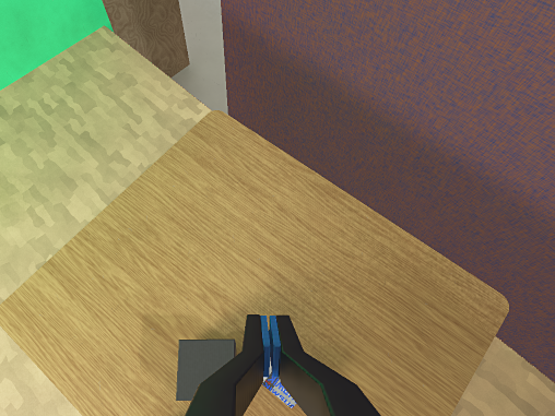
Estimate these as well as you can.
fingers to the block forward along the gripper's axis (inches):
5.9
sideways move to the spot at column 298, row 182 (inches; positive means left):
-2.5
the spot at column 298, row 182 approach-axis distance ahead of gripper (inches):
13.2
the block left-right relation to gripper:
left
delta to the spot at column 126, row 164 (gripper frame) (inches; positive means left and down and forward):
[6.5, -0.9, 14.1]
